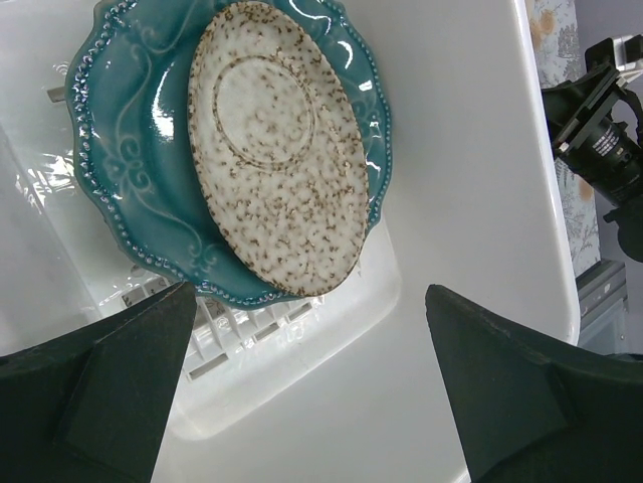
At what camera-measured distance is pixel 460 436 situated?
0.116 m

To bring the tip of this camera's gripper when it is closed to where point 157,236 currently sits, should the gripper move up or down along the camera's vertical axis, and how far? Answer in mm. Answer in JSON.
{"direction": "up", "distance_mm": 22}

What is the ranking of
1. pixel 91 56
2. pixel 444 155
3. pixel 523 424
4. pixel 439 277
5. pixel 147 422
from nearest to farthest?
pixel 523 424, pixel 147 422, pixel 91 56, pixel 444 155, pixel 439 277

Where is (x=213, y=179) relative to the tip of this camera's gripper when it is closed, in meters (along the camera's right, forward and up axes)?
(-0.053, 0.066, 0.054)

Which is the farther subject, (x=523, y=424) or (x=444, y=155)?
(x=444, y=155)

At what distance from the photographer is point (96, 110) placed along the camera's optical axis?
18.5 cm

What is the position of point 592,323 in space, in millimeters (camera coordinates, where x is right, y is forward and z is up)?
(445, 621, -125)

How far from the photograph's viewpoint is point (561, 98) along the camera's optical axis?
39.3 centimetres

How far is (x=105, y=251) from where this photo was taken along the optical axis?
0.245 m

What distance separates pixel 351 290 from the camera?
34.3cm

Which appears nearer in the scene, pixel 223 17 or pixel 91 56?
pixel 91 56

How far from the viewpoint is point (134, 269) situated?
0.831ft

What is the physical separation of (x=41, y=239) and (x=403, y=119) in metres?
0.249

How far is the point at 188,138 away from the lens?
0.219 m

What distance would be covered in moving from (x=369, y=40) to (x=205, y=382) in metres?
0.269

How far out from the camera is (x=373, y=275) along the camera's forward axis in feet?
1.166

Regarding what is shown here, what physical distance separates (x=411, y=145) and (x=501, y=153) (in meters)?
0.067

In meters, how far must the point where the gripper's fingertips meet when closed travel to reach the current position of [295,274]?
0.097

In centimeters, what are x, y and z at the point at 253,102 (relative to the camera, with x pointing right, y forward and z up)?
(-3.5, 22.8, 8.3)

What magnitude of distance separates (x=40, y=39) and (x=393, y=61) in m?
0.216

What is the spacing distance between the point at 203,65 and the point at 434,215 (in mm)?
195

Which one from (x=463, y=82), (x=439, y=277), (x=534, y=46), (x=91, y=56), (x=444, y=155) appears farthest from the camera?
(x=534, y=46)

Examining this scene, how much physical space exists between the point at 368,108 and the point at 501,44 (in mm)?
91

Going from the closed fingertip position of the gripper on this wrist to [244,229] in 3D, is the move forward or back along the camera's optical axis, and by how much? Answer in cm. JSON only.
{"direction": "forward", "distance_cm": 7.8}

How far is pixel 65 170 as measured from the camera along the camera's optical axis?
0.231 meters

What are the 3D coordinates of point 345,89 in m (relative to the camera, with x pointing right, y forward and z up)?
(0.021, 0.265, 0.105)
